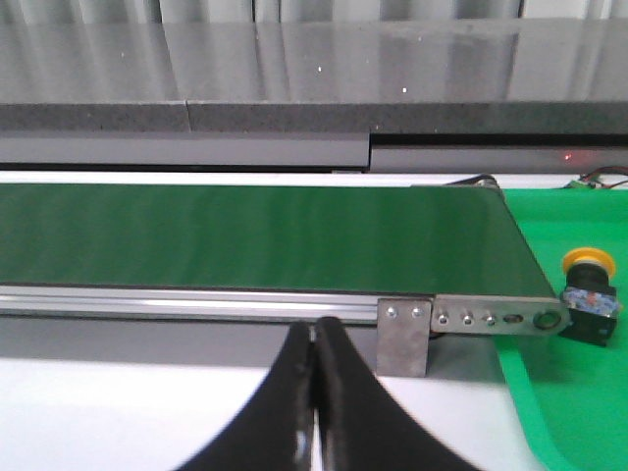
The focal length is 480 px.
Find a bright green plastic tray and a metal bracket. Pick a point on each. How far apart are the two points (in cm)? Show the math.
Bright green plastic tray: pixel (567, 385), depth ≈ 32.2 cm
Metal bracket: pixel (404, 319), depth ≈ 30.8 cm
Difference across the image ≈ 11.9 cm
Depth difference = 32.2 − 30.8 = 1.4 cm
Straight-line distance = √(difference across the image² + depth difference²) = √(11.9² + 1.4²) = 12.0 cm
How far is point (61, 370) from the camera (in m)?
0.35
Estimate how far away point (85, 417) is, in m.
0.32
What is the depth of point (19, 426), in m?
0.31
